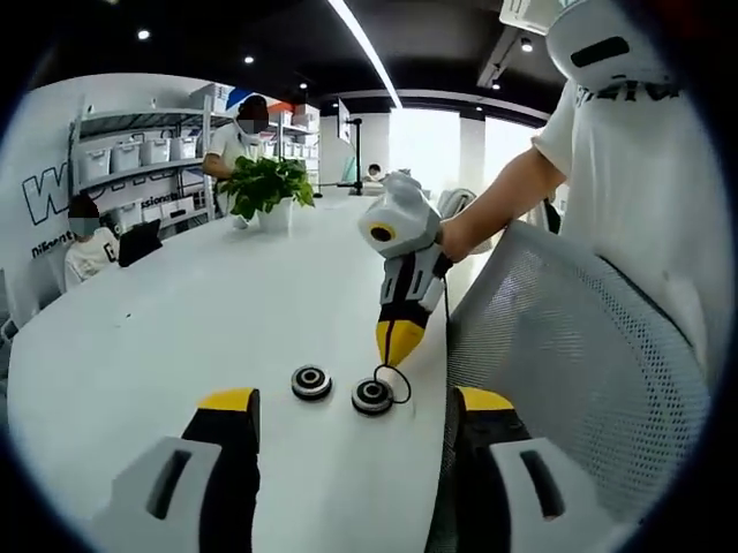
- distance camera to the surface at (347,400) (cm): 24
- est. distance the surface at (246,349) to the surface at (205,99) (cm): 283
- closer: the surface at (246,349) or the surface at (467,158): surface at (246,349)
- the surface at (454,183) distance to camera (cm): 499
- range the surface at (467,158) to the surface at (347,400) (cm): 584
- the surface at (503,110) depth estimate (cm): 379
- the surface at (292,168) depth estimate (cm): 82
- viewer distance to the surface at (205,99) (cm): 160
